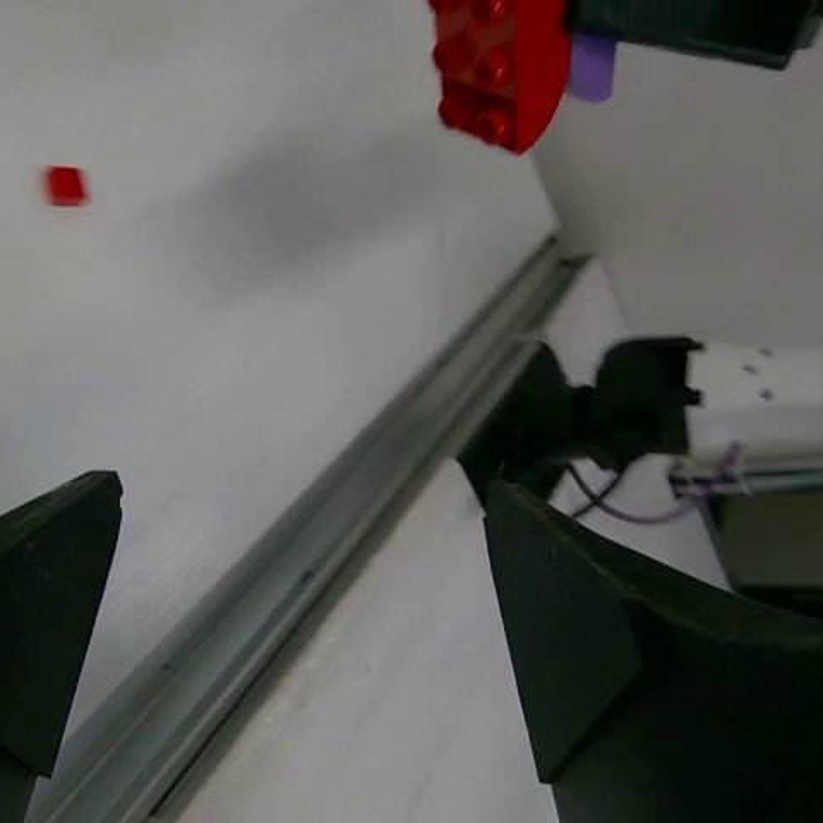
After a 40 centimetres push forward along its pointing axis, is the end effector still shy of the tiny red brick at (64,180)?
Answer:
no
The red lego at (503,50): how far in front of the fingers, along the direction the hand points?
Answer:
9.4 centimetres
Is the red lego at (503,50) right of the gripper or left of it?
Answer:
right
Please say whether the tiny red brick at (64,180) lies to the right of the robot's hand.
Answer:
no
